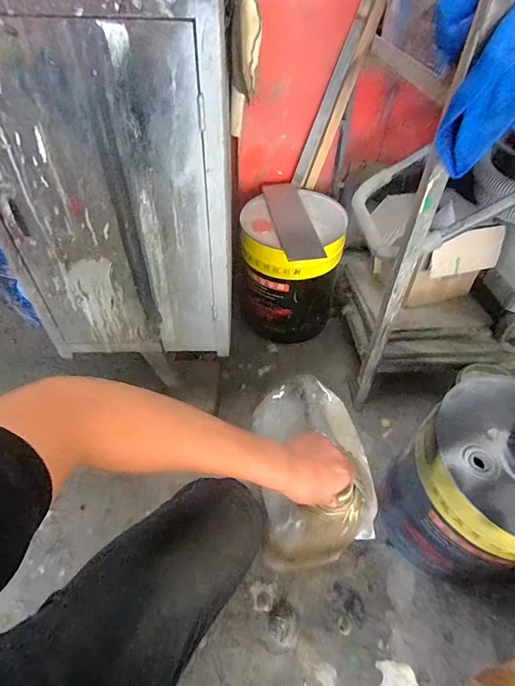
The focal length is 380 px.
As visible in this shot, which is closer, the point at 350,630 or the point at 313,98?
the point at 350,630

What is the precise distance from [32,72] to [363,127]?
89.6cm

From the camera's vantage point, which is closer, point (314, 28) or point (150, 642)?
point (150, 642)

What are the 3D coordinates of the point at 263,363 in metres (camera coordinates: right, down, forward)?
(0.018, 0.057, 1.084)

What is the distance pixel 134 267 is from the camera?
2.213ft

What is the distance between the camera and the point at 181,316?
0.767m

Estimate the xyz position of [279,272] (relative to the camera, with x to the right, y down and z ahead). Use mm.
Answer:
(54, -170, 912)

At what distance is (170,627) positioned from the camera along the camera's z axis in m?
0.445

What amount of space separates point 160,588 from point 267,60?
1.053m

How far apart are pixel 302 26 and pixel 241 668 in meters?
1.287

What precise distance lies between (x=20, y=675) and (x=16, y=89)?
664 mm

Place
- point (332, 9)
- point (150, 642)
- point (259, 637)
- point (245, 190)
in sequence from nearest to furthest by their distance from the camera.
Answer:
point (150, 642) < point (259, 637) < point (332, 9) < point (245, 190)

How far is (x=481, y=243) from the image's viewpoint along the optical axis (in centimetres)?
84.5

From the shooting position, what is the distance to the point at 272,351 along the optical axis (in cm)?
110.8

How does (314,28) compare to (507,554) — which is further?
(314,28)

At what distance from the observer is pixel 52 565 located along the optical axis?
75.7 centimetres

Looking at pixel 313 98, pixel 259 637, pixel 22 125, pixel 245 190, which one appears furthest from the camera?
pixel 245 190

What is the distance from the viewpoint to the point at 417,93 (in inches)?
39.91

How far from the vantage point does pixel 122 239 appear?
2.082ft

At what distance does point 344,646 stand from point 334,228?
891mm

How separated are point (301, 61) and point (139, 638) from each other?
111.7 cm

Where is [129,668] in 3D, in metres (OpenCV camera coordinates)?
(-0.139, 0.354, 0.413)

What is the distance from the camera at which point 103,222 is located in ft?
2.001
